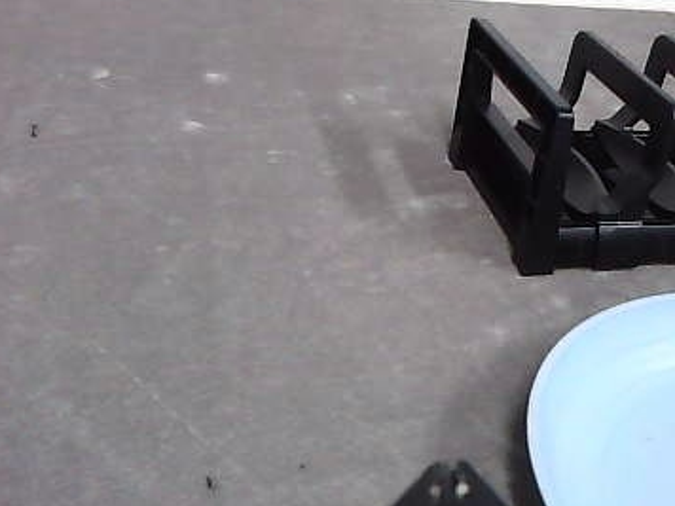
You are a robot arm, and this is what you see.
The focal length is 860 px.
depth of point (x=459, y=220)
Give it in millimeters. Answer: 420 millimetres
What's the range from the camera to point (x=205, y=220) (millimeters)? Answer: 398 millimetres
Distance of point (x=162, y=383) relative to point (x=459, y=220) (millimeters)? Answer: 178 millimetres
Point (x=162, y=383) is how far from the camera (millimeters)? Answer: 303 millimetres
